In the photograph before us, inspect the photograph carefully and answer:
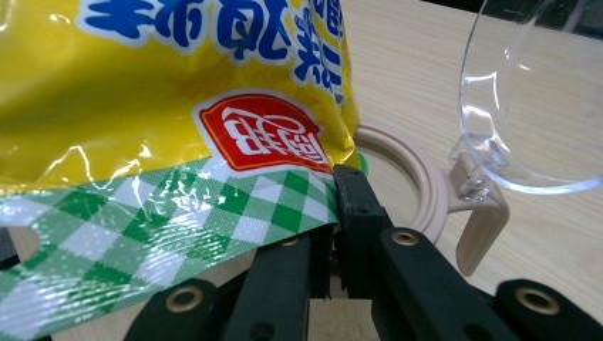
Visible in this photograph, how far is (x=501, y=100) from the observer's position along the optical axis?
0.366ft

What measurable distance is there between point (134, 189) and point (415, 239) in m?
0.063

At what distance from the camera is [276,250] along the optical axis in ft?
0.220

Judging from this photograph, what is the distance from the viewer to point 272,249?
0.221ft

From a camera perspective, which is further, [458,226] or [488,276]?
[458,226]

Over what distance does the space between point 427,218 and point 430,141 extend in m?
0.183

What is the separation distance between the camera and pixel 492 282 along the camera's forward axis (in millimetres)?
182

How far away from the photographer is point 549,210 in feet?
0.705

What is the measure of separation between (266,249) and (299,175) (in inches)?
0.87

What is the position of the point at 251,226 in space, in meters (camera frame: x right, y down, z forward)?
(-0.011, 0.013, 0.069)

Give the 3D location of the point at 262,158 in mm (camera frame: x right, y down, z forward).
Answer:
(-10, -3, 78)

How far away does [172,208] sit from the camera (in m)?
0.066

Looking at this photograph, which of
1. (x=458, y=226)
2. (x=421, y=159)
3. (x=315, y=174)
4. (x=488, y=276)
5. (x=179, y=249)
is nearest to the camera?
(x=179, y=249)

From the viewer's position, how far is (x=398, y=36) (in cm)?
41.7

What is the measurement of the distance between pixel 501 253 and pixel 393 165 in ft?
0.390

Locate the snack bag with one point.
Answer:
(164, 91)

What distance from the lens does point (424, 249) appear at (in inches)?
2.61

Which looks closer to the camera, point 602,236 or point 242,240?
point 242,240
